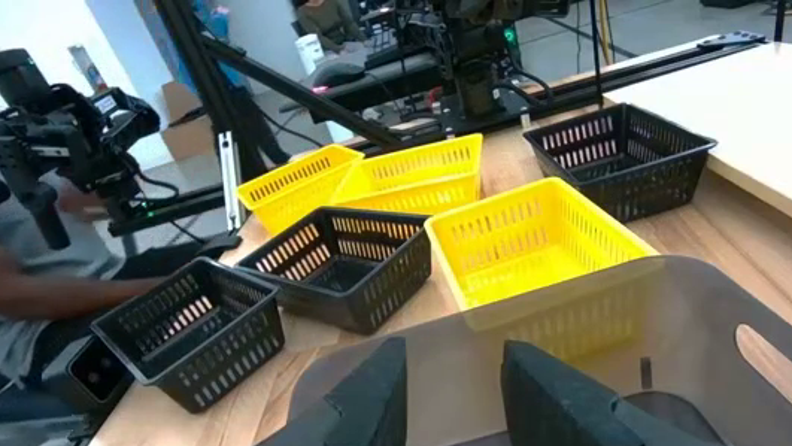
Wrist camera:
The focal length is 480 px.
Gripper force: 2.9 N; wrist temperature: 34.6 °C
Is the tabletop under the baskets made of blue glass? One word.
Wood
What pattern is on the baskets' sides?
Their sides have rows of narrow slots.
Left or right of the claw is the grey basket at pixel (716, 390)?
Right, no doubt.
Forward gap along the approach axis between gripper tips and the grey basket at pixel (716, 390)?
Approximately 10.7 cm.
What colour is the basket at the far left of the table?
Black.
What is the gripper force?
2.9 N
